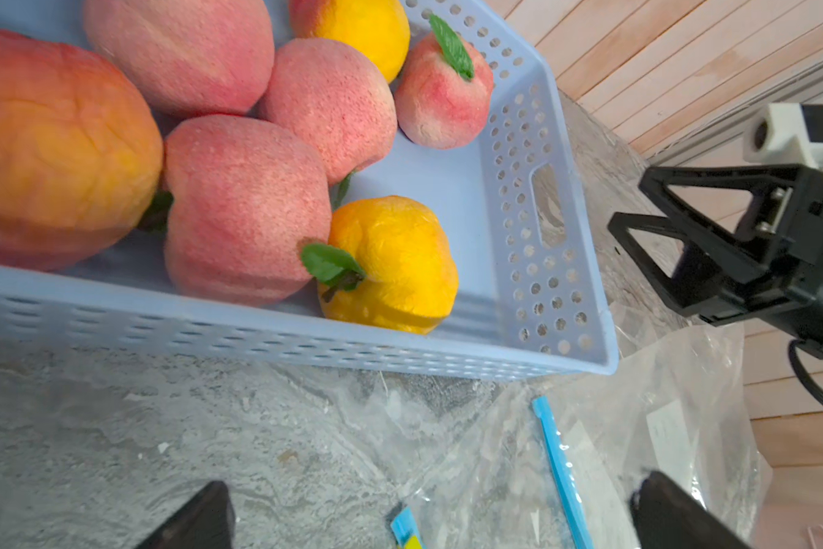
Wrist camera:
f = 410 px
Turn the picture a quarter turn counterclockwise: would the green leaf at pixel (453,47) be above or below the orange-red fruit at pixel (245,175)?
Above
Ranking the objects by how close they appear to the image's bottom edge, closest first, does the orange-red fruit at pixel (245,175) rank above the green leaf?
Yes
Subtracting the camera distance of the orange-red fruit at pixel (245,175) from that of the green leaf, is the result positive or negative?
Positive
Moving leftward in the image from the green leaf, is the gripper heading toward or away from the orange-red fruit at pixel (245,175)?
Toward
